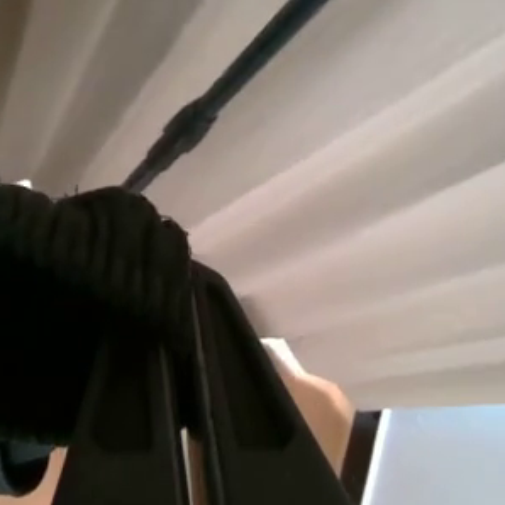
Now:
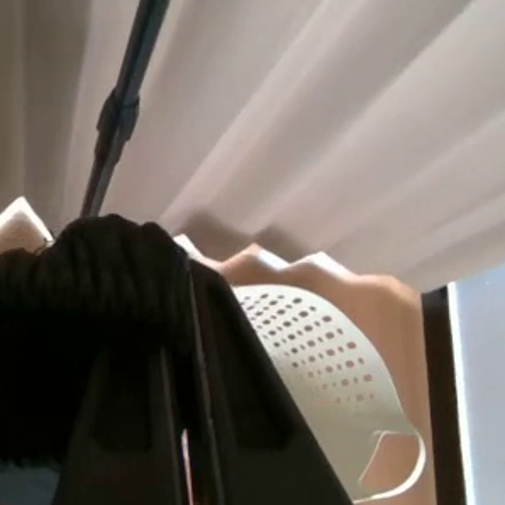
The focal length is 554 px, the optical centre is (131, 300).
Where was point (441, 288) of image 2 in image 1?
[376, 412]
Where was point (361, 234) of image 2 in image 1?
[328, 334]
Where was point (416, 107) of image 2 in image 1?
[429, 234]
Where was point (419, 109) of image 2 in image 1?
[431, 237]
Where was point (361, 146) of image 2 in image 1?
[367, 251]
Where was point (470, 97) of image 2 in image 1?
[478, 244]
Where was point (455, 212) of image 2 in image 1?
[419, 345]
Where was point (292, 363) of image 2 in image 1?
hidden
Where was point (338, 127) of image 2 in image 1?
[354, 226]
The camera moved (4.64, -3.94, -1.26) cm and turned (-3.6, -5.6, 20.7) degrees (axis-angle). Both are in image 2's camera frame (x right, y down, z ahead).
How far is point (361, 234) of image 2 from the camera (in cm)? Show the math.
Same point in image 1: (328, 334)
Lens distortion: small
Without the rotation = (328, 334) rotated by (3.6, 5.6, -20.7) degrees = (384, 216)
Shift in x = 384 - 361 = 23 px
Pixels from centre = 384 - 131 = 253 px
Depth = (focal length * move right - pixels from centre * move ahead) / shift = (554 * 4.64 - 253 * (-1.26)) / 23 = (2570.56 - (-318.78)) / 23 = 2889.34 / 23 = 125.6 cm
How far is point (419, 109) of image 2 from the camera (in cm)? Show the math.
Same point in image 1: (431, 237)
Lens distortion: small
Without the rotation = (431, 237) rotated by (3.6, 5.6, -20.7) degrees = (457, 77)
Shift in x = 457 - 419 = 38 px
Pixels from centre = 457 - 131 = 326 px
Depth = (focal length * move right - pixels from centre * move ahead) / shift = (554 * 4.64 - 326 * (-1.26)) / 38 = (2570.56 - (-410.76)) / 38 = 2981.32 / 38 = 78.5 cm
